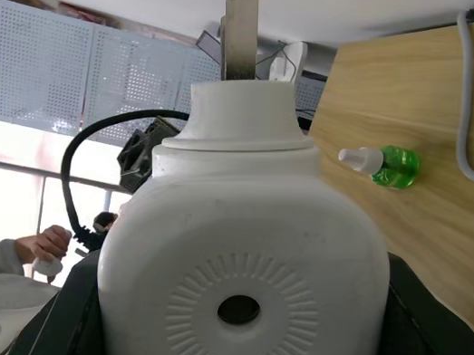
Sliding the camera sideways to get the white cap at pixel (365,159) out of the shot quickest, which way should it move, left or right? left
Turned upside down by a half turn, would the image show the white cap at pixel (365,159) in its right half? no
